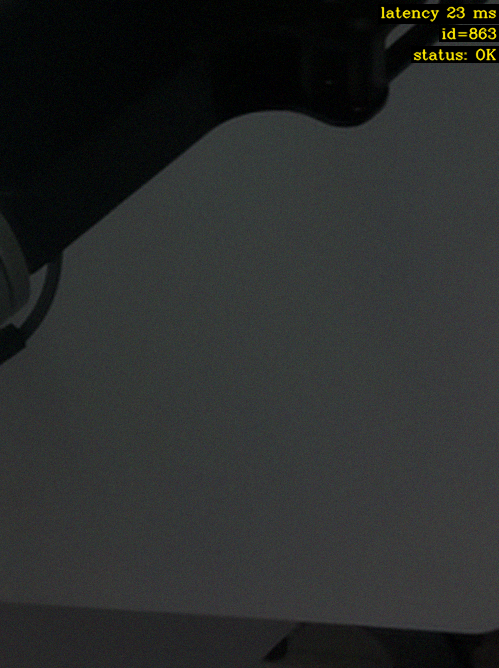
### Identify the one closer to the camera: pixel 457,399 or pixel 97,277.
Pixel 457,399.

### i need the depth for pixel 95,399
56.7 centimeters.

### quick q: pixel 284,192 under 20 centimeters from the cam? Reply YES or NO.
NO.

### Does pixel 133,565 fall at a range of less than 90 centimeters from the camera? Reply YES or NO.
YES.

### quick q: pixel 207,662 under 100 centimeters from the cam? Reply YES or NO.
YES.

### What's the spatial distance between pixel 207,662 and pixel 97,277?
41.0 centimeters.

